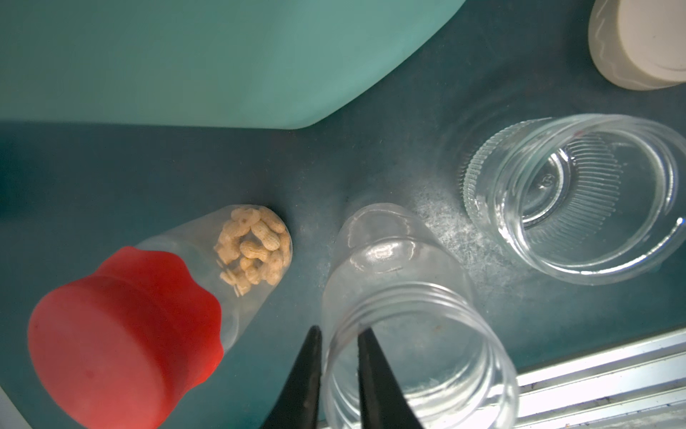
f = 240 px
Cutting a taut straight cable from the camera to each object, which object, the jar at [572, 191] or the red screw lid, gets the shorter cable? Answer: the red screw lid
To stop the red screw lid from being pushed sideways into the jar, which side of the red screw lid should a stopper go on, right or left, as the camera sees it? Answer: right
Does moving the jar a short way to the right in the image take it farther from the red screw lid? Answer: yes
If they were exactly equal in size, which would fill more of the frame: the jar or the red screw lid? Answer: the red screw lid
